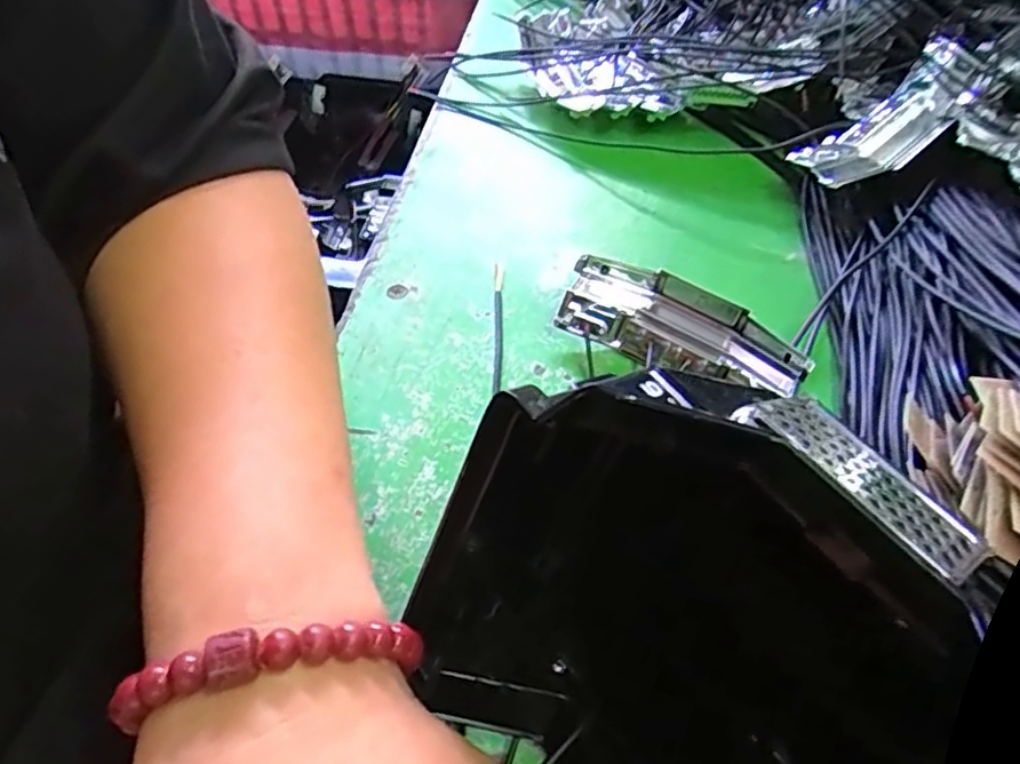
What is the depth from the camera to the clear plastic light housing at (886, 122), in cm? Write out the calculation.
Edge pixels: (818, 181), (976, 58)
True size across the view: about 9.7 cm
Size in pixels = sqrt((976 - 818)^2 + (181 - 58)^2) = 200 px
Focal length: about 710 px
Distance from the camera = focal length * true size / size in pixels = 710 * 9.7 / 200 = 34.4 cm
